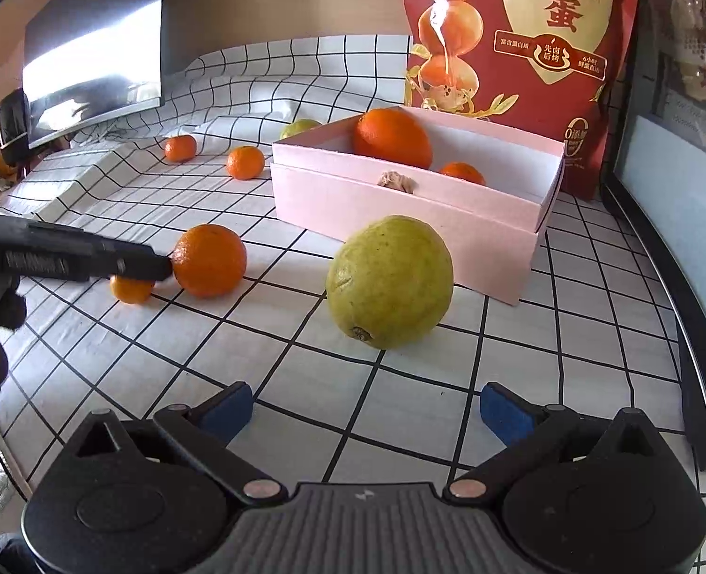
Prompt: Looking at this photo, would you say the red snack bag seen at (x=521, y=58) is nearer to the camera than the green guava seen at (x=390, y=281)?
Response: No.

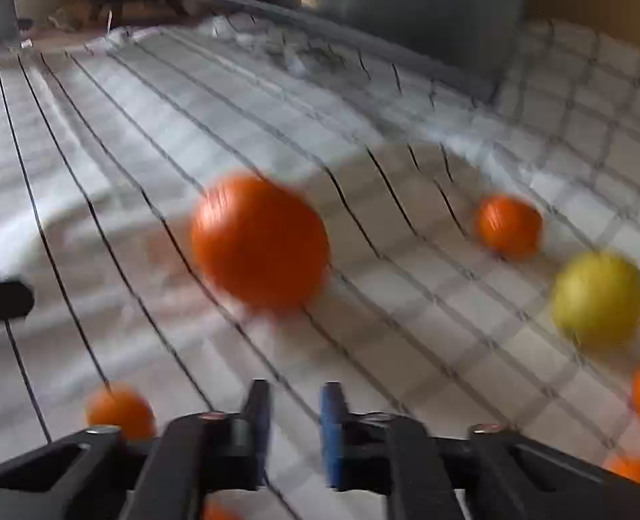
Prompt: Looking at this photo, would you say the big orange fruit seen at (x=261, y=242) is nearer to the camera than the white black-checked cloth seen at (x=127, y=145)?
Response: Yes.

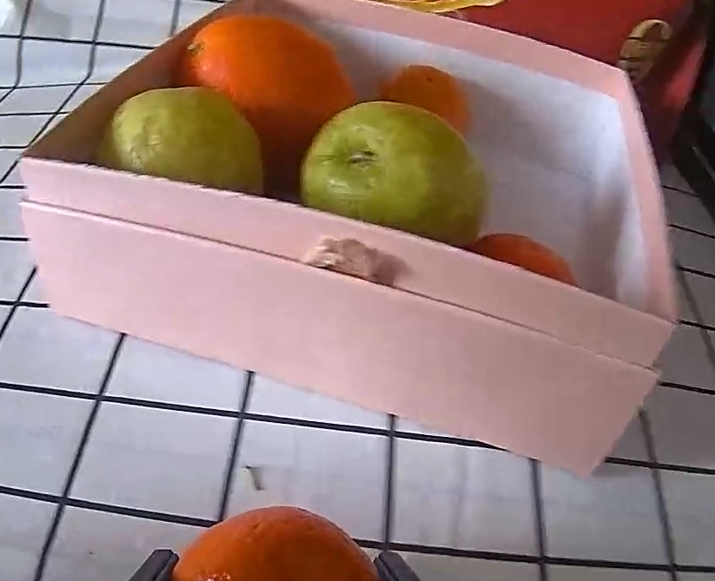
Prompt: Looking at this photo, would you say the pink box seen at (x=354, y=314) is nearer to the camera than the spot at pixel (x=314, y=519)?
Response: No.

